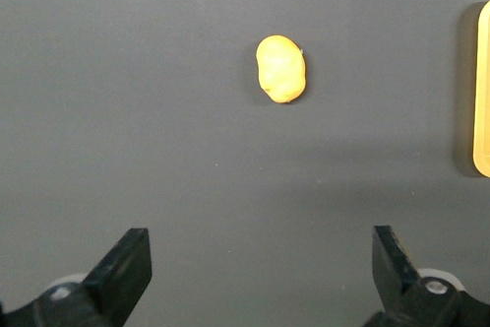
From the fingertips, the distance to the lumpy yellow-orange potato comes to 37.5 cm.
